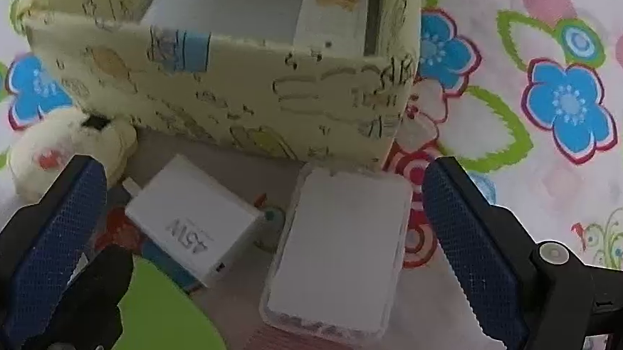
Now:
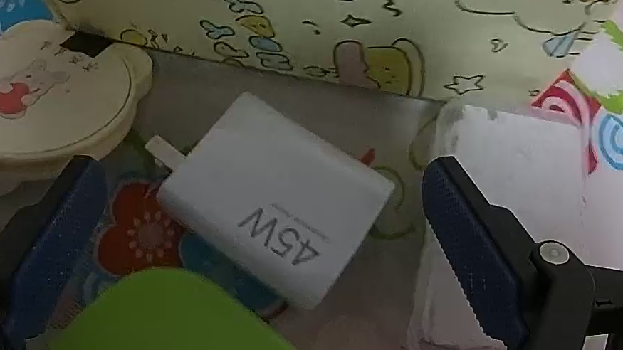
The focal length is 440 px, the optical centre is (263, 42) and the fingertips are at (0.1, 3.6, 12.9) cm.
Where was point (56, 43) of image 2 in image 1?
[78, 123]
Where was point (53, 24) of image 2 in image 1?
[75, 109]
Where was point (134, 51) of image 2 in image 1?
[125, 127]
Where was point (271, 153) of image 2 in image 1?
[188, 190]
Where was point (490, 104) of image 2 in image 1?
[335, 165]
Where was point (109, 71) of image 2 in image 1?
[109, 141]
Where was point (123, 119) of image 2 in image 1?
[116, 169]
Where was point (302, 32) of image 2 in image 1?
[210, 121]
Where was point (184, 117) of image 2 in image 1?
[151, 168]
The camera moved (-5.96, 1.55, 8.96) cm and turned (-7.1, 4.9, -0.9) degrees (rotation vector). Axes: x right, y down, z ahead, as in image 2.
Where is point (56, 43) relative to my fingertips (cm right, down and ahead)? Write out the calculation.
In image 1: (78, 123)
Lens distortion: too large to triangulate
Estimated depth: about 16.1 cm
Right of the camera: about -8.2 cm
Down from the camera: about 0.0 cm
Offset = (right, down, depth) - fingertips = (-8.2, 0.0, 16.1) - (0.1, 3.6, 12.9) = (-8.3, -3.6, 3.2) cm
Would closing now pinch that exact spot? no
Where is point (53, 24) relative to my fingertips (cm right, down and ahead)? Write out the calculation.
In image 1: (75, 109)
Lens distortion: too large to triangulate
Estimated depth: about 17.1 cm
Right of the camera: about -8.9 cm
Down from the camera: about -0.8 cm
Offset = (right, down, depth) - fingertips = (-8.9, -0.8, 17.1) - (0.1, 3.6, 12.9) = (-9.0, -4.4, 4.2) cm
Would closing now pinch that exact spot? no
